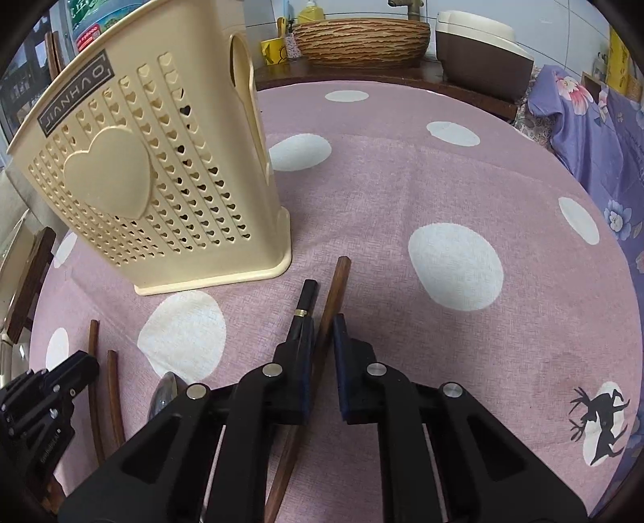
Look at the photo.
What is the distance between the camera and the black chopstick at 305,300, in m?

0.135 metres

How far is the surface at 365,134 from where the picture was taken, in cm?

24.5 centimetres

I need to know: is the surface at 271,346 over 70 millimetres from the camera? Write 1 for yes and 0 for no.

1

